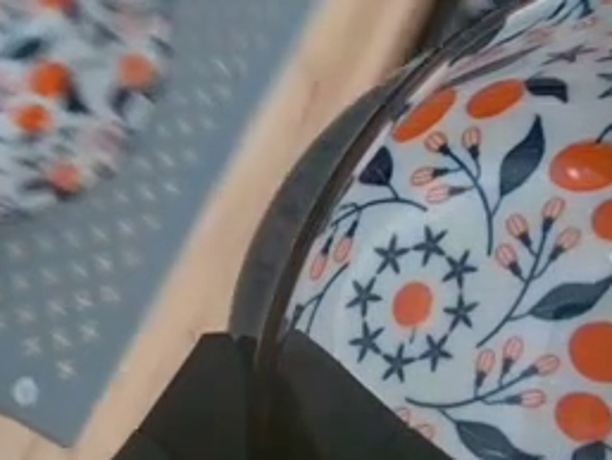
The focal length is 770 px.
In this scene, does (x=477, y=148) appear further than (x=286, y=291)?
Yes

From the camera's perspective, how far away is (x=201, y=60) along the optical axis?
0.312 meters

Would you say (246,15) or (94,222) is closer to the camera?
(94,222)

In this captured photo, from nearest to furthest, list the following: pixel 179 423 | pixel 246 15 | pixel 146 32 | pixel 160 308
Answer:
pixel 179 423 < pixel 146 32 < pixel 246 15 < pixel 160 308

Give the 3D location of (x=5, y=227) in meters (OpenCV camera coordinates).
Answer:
(-0.102, -0.001, 0.250)

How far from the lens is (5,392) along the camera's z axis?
9.78 inches

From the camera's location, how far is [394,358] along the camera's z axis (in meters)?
0.153

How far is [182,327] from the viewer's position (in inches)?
19.72

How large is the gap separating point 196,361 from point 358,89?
1.791 ft

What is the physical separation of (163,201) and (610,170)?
0.178 m

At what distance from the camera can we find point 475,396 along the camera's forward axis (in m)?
0.162

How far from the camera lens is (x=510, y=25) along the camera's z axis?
4.84 inches

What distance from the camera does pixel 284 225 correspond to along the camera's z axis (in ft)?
0.349

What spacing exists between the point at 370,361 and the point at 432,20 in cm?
57.4

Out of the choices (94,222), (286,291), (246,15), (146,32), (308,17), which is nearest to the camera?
(286,291)

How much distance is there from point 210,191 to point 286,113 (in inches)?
10.20

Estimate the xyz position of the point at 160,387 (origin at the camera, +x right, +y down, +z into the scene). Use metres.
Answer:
(-0.095, 0.101, 0.489)

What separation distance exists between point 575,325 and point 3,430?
33.5cm

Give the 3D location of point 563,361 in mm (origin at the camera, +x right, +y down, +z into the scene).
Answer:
(51, 27, 168)

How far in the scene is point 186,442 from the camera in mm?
70

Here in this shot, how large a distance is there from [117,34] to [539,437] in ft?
0.519

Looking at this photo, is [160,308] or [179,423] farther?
[160,308]

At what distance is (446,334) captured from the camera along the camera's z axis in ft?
0.524
